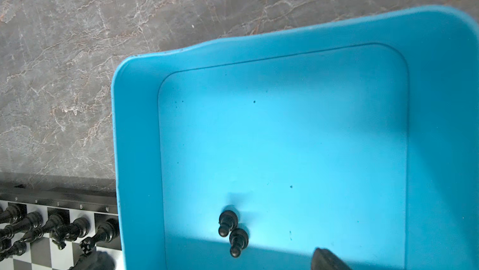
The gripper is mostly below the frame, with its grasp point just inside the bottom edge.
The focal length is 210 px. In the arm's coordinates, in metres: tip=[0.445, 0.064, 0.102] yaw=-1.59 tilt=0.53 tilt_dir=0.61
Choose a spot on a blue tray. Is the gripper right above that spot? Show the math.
Blue tray: pixel (136, 180)
Going straight down, the gripper lands at: (242, 199)
Error right in the image: about -0.072 m
Error up in the image: about 0.019 m
Image right, in the arm's axes = (cos(yaw), sin(yaw)) = (cos(-1.59), sin(-1.59)) = (-0.019, -1.000)
Image up, in the arm's axes = (-sin(yaw), cos(yaw)) = (1.000, -0.019)
Move = error right * image right + error up * image up = -0.072 * (-0.019, -1.000) + 0.019 * (1.000, -0.019) = (0.020, 0.072) m
Target = tip + move = (0.445, 0.064) + (0.020, 0.072) = (0.465, 0.136) m
Length of the move = sqrt(0.020^2 + 0.072^2) = 0.075 m
Lined up (within 0.02 m)? 0.075 >= 0.02, so no
